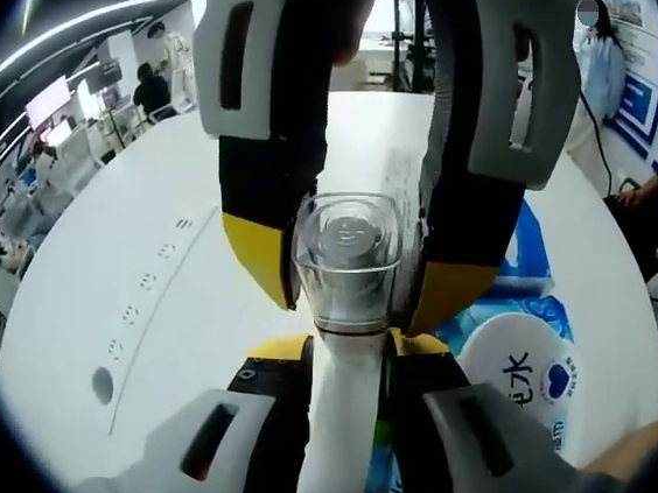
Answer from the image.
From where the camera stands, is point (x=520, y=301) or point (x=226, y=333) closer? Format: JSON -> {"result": "point (x=520, y=301)"}
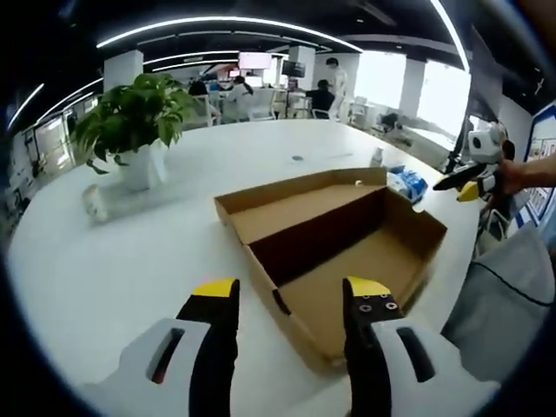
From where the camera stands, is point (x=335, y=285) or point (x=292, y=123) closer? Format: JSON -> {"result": "point (x=335, y=285)"}
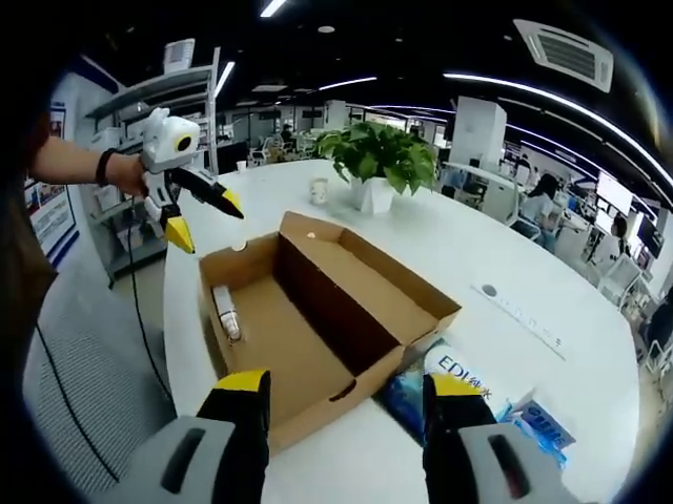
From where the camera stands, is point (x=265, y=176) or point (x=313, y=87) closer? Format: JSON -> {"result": "point (x=265, y=176)"}
